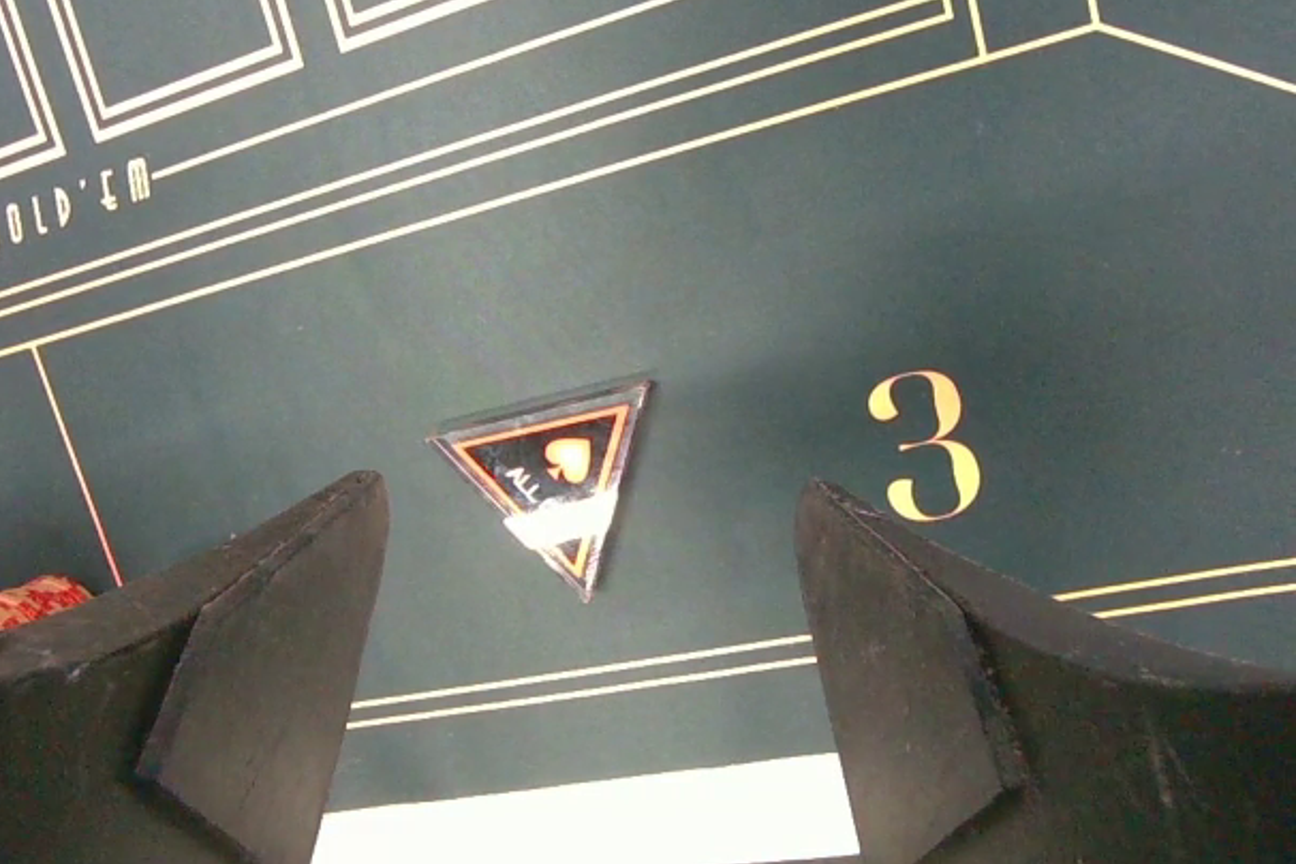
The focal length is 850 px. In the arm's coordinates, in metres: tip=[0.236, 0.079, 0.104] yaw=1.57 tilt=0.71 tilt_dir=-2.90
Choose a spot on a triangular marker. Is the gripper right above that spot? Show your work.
Triangular marker: pixel (554, 477)
Going straight down, the gripper lands at: (667, 387)
Error right in the picture: about -0.034 m
Error up in the picture: about -0.028 m
Picture right, in the arm's axes = (cos(yaw), sin(yaw)) = (cos(1.57), sin(1.57)) = (0.001, 1.000)
Picture up, in the arm's axes = (-sin(yaw), cos(yaw)) = (-1.000, 0.001)
Move = error right * picture right + error up * picture up = -0.034 * (0.001, 1.000) + (-0.028) * (-1.000, 0.001) = (0.028, -0.034) m
Goal = tip + move = (0.236, 0.079) + (0.028, -0.034) = (0.264, 0.045) m
Length of the move = sqrt(0.028^2 + (-0.034)^2) = 0.044 m
Lined up (within 0.02 m)? 0.044 >= 0.02, so no
